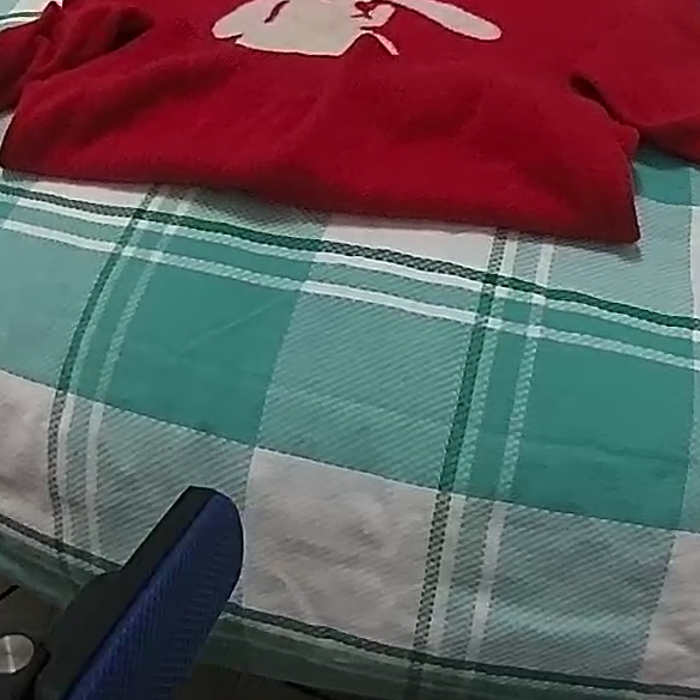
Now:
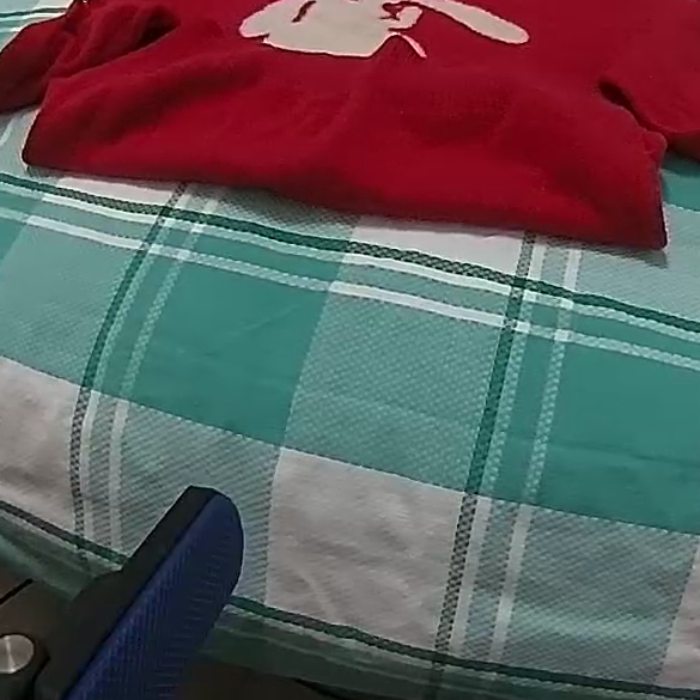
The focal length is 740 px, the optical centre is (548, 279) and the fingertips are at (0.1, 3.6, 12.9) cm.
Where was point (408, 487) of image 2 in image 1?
[381, 486]
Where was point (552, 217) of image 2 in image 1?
[524, 212]
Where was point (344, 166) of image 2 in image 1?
[315, 165]
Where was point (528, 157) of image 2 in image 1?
[500, 153]
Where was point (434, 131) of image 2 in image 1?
[406, 128]
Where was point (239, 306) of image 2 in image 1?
[212, 307]
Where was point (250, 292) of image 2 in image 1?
[223, 293]
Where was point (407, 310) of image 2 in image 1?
[379, 308]
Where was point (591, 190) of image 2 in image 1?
[564, 185]
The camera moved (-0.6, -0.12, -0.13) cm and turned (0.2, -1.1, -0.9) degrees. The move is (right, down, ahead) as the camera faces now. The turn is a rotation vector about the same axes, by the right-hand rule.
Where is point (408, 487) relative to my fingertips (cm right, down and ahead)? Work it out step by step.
Match in image 1: (381, 486)
Lens distortion: too large to triangulate
Depth by eye ≈ 28.2 cm
Right of the camera ≈ -5.5 cm
Down from the camera ≈ 8.3 cm
Offset = (right, down, depth) − fingertips = (-5.5, 8.3, 28.2) − (0.1, 3.6, 12.9) = (-5.6, 4.7, 15.3) cm
If I closed now, would that point be between the fingertips? no
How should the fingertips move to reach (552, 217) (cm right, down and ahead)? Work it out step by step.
Match in image 1: (524, 212)
Lens distortion: too large to triangulate
Depth by eye ≈ 35.1 cm
Right of the camera = (x − centre x) × depth ÷ focal length = (552 − 548) × 35.1 ÷ 740 = 0.2 cm
Down from the camera = (y − centre y) × depth ÷ focal length = (217 − 279) × 35.1 ÷ 740 = -2.9 cm
Offset = (right, down, depth) − fingertips = (0.2, -2.9, 35.1) − (0.1, 3.6, 12.9) = (0.1, -6.5, 22.2) cm
If I closed now, would that point be between the fingertips? no
